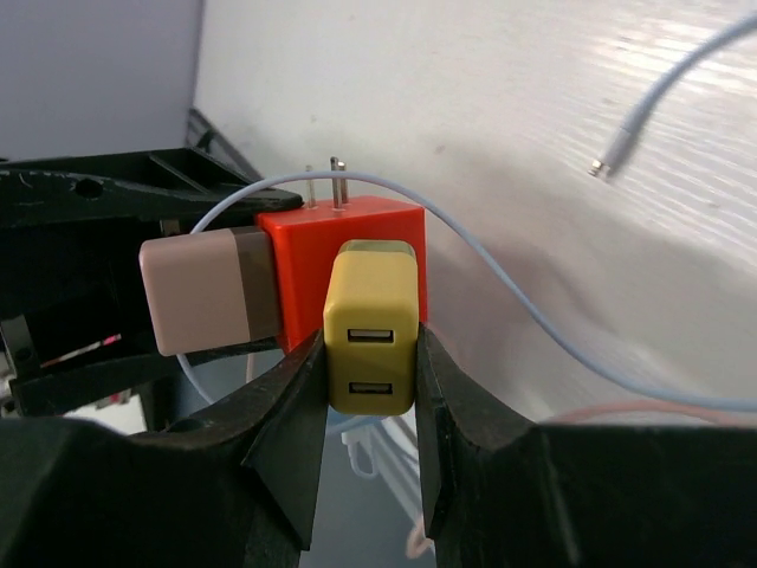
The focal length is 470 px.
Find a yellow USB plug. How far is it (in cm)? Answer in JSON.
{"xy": [371, 298], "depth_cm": 12.4}
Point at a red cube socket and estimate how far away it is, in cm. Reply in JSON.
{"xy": [309, 236], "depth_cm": 15.6}
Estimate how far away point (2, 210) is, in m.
0.17
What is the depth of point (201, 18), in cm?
65.4
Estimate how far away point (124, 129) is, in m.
0.67
